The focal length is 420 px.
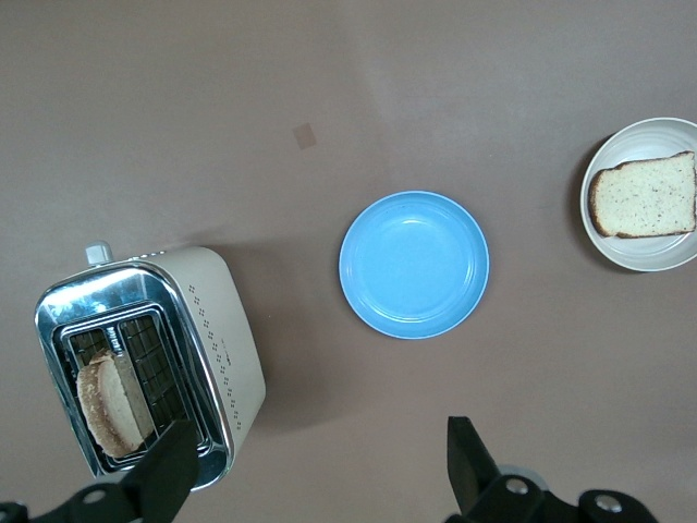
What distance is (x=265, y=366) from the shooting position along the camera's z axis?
0.603 metres

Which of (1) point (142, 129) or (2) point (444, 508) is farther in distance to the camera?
(2) point (444, 508)

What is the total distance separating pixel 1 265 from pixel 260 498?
499mm

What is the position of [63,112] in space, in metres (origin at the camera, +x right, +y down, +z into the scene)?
(-0.384, -0.204, 0.557)

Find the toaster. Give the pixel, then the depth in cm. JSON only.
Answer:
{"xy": [218, 339], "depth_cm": 46.3}

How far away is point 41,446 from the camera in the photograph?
620mm

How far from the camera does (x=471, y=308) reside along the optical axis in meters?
0.567

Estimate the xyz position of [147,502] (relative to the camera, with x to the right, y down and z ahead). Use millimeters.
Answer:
(-56, 64, 114)

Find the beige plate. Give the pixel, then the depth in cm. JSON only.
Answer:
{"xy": [653, 257], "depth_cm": 56.6}

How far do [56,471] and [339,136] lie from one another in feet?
2.111

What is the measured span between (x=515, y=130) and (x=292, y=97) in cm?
29.9

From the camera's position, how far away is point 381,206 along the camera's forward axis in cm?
55.5

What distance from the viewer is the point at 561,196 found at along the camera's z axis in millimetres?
568

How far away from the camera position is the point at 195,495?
0.631 meters

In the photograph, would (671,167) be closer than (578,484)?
Yes

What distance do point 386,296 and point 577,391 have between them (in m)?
0.313

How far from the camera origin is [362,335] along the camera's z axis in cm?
59.6

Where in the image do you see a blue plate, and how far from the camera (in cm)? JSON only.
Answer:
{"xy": [413, 265], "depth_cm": 57.3}

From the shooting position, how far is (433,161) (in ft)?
1.849
